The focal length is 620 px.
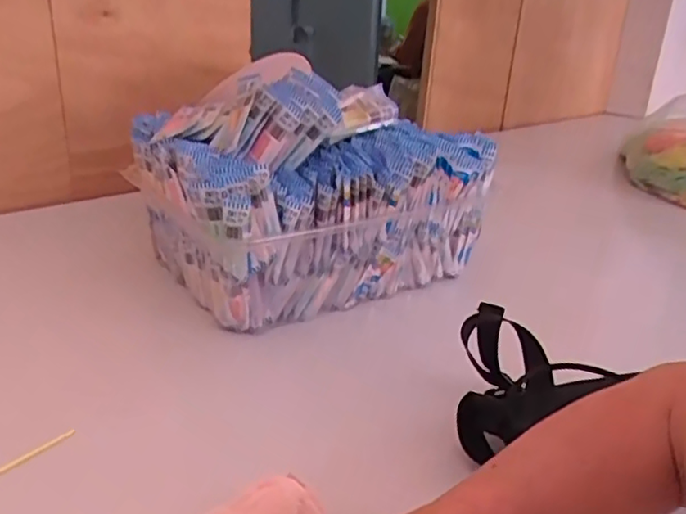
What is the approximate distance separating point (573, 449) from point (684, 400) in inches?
2.58

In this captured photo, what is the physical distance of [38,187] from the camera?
1.130m

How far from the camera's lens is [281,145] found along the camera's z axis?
71.8 centimetres

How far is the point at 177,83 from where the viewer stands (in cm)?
114.4

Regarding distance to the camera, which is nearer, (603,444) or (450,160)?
(603,444)

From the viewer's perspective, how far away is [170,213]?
29.20 inches

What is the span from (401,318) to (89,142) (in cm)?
67.2

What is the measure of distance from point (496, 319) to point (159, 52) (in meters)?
0.820

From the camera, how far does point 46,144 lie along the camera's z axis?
1094mm

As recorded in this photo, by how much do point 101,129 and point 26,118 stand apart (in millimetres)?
121

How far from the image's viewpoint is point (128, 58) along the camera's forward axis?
41.71 inches

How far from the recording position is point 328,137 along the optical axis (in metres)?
0.745

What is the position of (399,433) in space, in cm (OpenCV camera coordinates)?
(7.8, 24.6, 86.0)

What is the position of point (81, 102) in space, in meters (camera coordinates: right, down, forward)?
(-0.455, -0.269, 1.072)

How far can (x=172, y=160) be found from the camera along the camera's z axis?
0.714 metres

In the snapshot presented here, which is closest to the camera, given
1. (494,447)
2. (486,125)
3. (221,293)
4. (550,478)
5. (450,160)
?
(550,478)

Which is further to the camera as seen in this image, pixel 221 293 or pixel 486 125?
pixel 486 125

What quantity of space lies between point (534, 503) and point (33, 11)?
3.401 ft

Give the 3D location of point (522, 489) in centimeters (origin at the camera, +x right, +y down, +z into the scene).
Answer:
(10.0, 12.9, 34.2)

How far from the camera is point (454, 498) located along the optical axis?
0.343 metres

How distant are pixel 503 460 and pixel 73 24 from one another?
0.979 metres

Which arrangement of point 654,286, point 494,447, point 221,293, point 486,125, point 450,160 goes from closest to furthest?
point 494,447
point 221,293
point 450,160
point 654,286
point 486,125

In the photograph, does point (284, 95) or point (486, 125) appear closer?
point (284, 95)
